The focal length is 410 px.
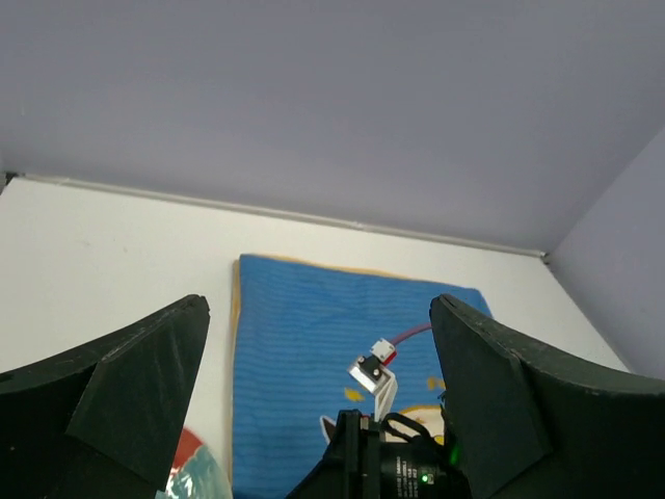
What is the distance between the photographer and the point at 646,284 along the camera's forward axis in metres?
0.824

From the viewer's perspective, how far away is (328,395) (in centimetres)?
52.0

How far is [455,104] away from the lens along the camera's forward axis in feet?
2.356

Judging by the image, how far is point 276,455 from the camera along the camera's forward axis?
0.441 m

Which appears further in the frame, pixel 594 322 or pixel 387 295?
pixel 594 322

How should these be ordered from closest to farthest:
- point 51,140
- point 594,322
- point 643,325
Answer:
1. point 51,140
2. point 643,325
3. point 594,322

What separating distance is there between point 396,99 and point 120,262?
20.05 inches

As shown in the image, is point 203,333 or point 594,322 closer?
point 203,333

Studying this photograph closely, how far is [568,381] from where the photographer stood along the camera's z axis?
0.068 m

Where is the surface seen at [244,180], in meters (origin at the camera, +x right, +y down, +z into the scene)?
(-0.167, -0.138, 0.747)

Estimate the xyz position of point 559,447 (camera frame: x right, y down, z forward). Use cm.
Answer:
(3.7, 3.2, 6.7)

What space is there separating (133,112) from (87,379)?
2.178 feet

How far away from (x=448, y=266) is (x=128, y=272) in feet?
1.940

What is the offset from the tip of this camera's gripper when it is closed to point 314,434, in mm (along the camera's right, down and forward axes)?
(-19, 193, 326)

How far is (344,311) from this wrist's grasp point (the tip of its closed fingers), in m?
0.493

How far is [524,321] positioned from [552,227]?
32.4 cm

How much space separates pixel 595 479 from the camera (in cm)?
6.2

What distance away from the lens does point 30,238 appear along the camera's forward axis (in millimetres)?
554

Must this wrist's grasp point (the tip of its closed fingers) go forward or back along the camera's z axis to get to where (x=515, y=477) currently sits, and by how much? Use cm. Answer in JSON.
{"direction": "back", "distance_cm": 6.6}

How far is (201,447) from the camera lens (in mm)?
405

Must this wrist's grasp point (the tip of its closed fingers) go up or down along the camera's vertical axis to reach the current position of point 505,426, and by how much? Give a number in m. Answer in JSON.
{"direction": "down", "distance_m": 0.021}

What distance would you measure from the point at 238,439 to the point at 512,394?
1.363 feet

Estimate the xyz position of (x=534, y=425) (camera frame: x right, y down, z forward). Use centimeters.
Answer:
(3.7, 3.2, 7.5)

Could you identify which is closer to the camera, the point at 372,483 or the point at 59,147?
the point at 372,483

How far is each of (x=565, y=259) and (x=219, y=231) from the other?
2.746 feet

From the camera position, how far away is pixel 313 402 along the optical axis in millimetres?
505

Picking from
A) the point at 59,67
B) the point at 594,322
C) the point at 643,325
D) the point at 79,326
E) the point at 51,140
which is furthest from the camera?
the point at 594,322
